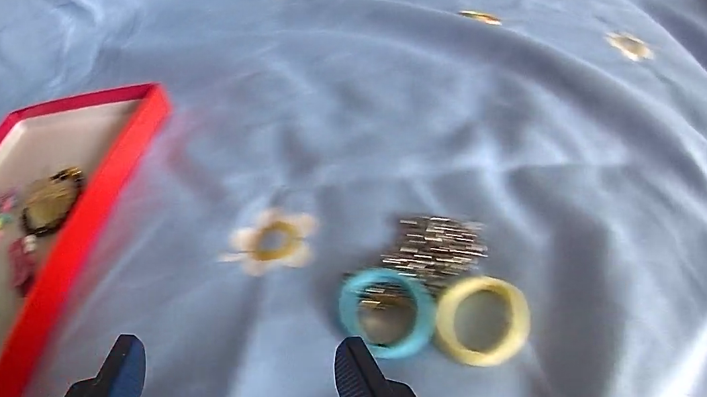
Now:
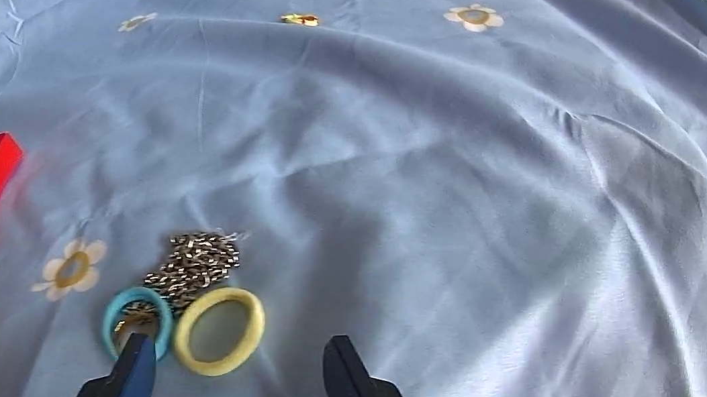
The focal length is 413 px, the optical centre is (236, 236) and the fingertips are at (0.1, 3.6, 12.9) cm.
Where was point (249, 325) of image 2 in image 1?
[511, 317]
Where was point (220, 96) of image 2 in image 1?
[420, 80]
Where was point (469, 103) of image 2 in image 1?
[651, 131]
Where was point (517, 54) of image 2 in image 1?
[672, 90]
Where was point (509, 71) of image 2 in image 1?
[670, 105]
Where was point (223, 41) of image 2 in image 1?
[408, 24]
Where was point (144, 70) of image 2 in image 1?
[318, 39]
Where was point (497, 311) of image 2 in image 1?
[690, 317]
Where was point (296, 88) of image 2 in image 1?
[501, 86]
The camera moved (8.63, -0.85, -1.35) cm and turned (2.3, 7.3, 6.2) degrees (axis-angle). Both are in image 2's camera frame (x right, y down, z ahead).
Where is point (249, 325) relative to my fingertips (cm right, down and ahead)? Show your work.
Match in image 1: (511, 317)
Lens distortion: too large to triangulate
Estimated depth ≈ 15.3 cm
Right of the camera = (x - centre x) · depth / focal length = (249 - 236) · 15.3 / 413 = 0.5 cm
Down from the camera = (y - centre y) · depth / focal length = (325 - 236) · 15.3 / 413 = 3.3 cm
Offset = (right, down, depth) - fingertips = (0.5, 3.3, 15.3) - (0.1, 3.6, 12.9) = (0.4, -0.3, 2.4) cm
Between the fingers? no
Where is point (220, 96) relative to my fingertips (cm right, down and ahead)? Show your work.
Match in image 1: (420, 80)
Lens distortion: too large to triangulate
Estimated depth ≈ 26.0 cm
Right of the camera ≈ -1.1 cm
Down from the camera ≈ -9.2 cm
Offset = (right, down, depth) - fingertips = (-1.1, -9.2, 26.0) - (0.1, 3.6, 12.9) = (-1.2, -12.8, 13.1) cm
Between the fingers? no
